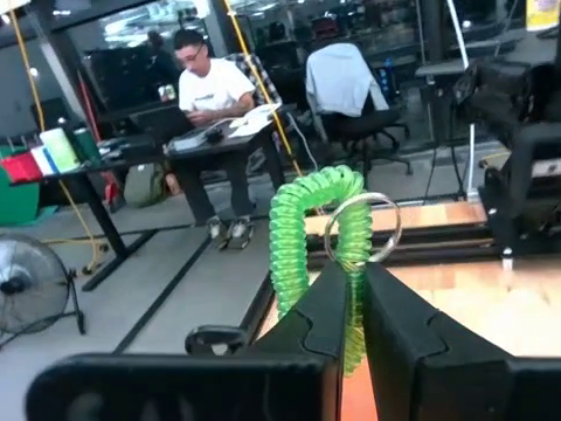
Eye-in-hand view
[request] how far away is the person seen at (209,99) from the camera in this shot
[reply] ~2.49 meters
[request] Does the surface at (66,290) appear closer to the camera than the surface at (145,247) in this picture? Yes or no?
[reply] Yes
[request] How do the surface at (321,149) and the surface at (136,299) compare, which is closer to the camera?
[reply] The surface at (136,299)
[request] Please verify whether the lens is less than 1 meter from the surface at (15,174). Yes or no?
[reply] No
